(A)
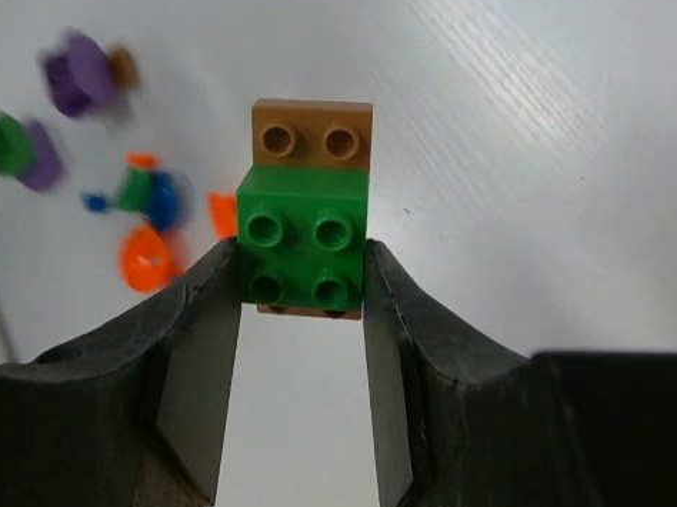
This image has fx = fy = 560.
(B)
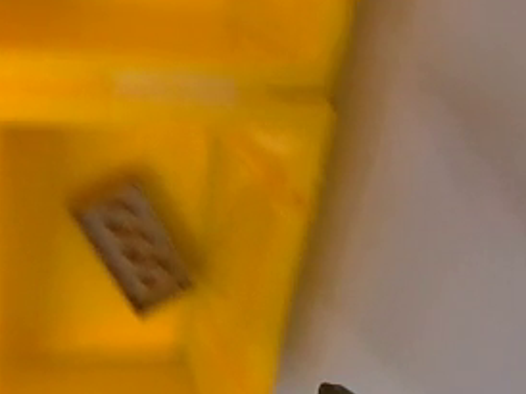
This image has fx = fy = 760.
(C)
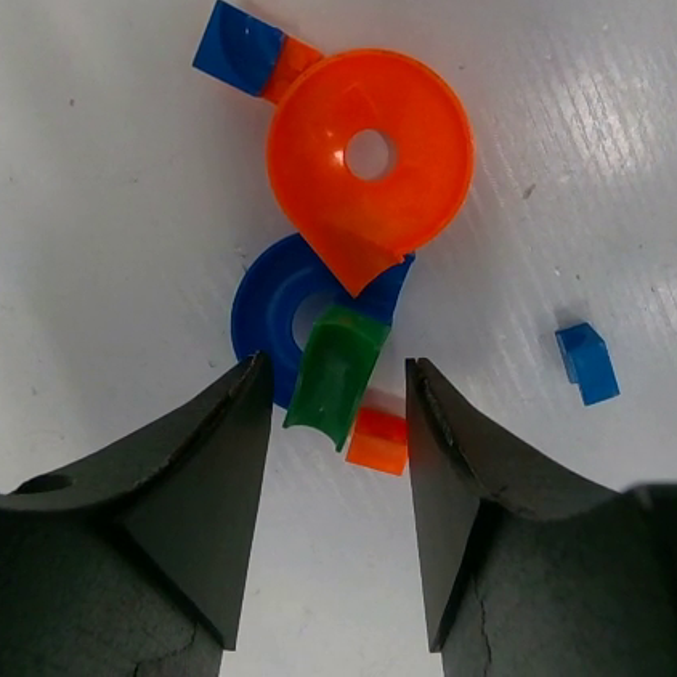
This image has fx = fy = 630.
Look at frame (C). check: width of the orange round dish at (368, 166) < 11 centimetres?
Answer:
yes
